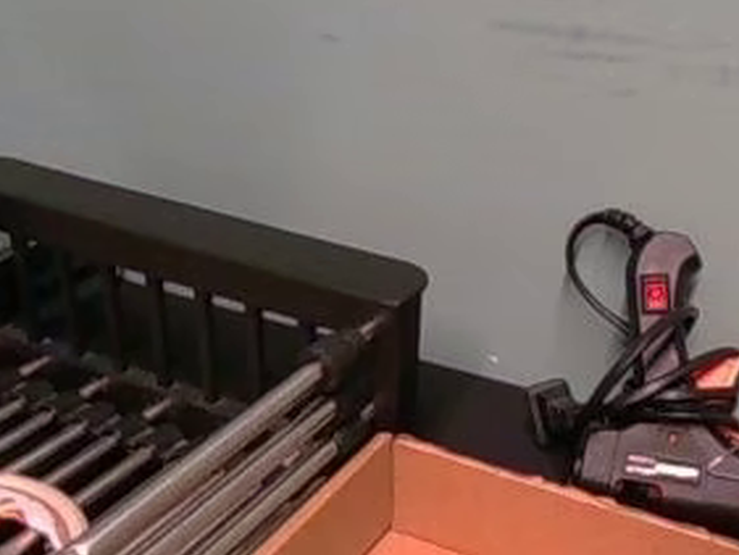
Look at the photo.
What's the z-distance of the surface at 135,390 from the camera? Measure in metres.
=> Looks like 0.430 m.
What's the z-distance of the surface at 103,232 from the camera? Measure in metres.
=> Looks like 0.406 m.
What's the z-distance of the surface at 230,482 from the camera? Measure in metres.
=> Looks like 0.295 m.
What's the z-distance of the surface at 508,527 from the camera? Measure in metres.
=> Looks like 0.342 m.
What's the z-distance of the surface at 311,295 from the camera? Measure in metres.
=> Looks like 0.362 m.
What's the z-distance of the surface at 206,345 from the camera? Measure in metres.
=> Looks like 0.398 m.
